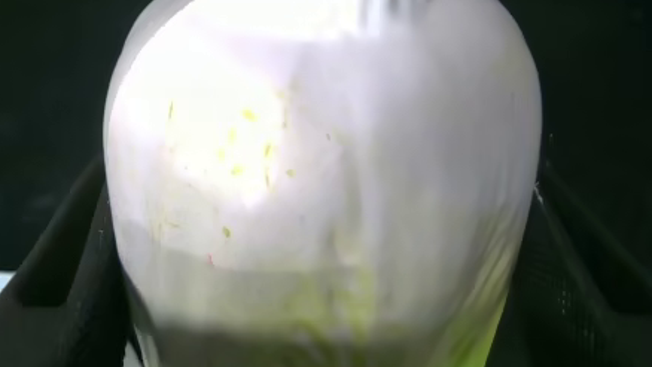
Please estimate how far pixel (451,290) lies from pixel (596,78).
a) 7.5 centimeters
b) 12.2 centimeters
b)
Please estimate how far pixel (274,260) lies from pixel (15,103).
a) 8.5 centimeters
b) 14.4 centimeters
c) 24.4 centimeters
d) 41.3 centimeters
b)
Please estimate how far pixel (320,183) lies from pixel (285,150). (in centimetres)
0.7 centimeters
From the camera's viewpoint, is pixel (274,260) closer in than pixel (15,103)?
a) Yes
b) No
a)
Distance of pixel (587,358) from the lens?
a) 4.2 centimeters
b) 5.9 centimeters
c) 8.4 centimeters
c)
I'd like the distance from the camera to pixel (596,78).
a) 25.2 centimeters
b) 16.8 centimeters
b)
